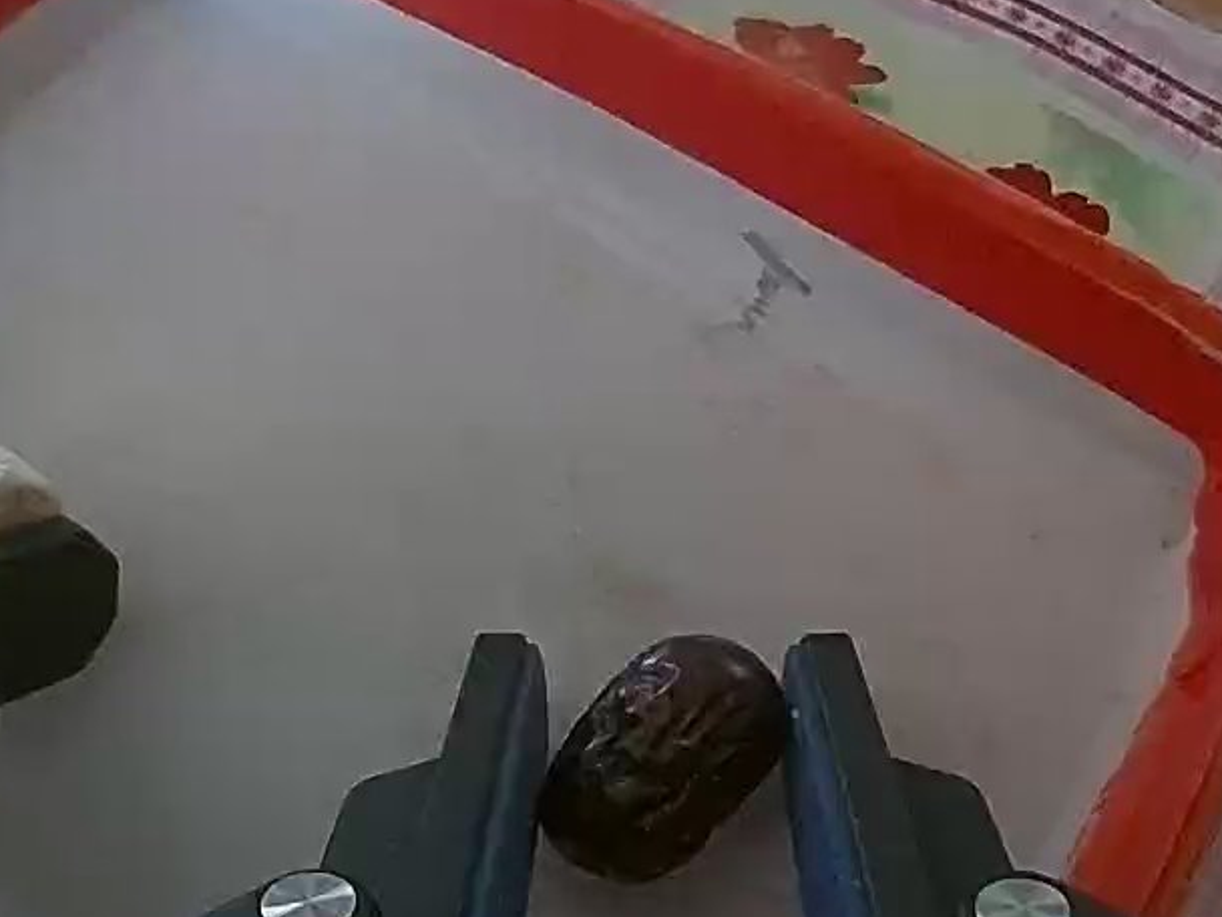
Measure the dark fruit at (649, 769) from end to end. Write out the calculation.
Real span ~ 2.7 cm
Endpoints: (568, 857), (755, 658)
Apparent span = sqrt((755 - 568)**2 + (857 - 658)**2) = 273 px
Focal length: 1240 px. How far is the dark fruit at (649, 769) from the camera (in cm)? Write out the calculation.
Distance from the camera = focal length * real span / apparent span = 1240 * 2.7 / 273 = 12.3 cm
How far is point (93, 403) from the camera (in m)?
0.151
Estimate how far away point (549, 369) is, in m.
0.154
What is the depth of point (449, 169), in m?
0.172
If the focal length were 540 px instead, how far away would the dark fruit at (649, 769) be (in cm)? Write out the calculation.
Distance from the camera = focal length * real span / apparent span = 540 * 2.7 / 273 = 5.3 cm
